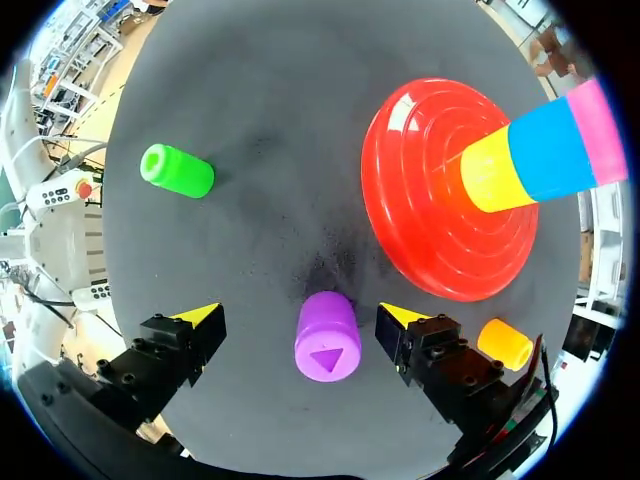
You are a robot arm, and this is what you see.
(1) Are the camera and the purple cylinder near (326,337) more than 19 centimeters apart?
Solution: no
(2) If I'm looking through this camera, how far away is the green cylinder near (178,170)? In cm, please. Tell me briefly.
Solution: Approximately 10.5 centimeters.
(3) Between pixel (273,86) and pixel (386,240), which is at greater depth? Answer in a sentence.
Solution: Pixel (273,86) is further.
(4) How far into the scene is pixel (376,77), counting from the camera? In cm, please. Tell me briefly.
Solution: Looks like 12.8 centimeters.
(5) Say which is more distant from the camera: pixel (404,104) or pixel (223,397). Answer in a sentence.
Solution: Pixel (223,397) is farther.
